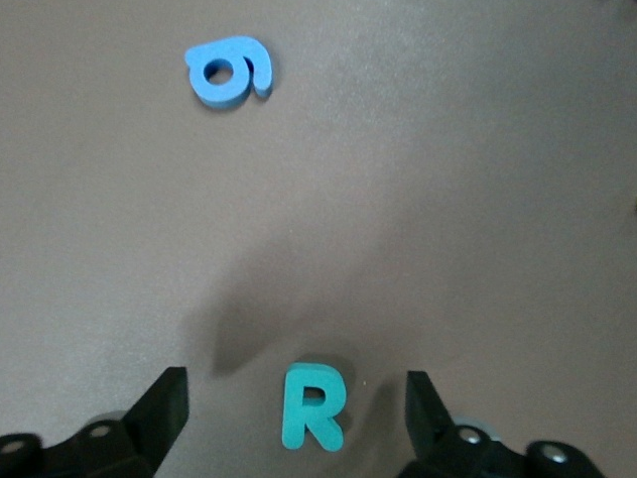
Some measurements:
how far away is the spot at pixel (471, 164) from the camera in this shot 164 millimeters.
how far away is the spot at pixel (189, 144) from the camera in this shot 163 millimeters.
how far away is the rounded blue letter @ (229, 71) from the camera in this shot 162 millimeters.
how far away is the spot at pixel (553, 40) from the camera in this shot 163 millimeters.
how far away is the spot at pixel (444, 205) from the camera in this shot 165 millimeters.
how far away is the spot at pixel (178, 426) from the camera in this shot 145 millimeters.
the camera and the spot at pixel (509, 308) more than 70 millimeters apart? Yes.
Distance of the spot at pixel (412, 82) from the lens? 163 millimeters.
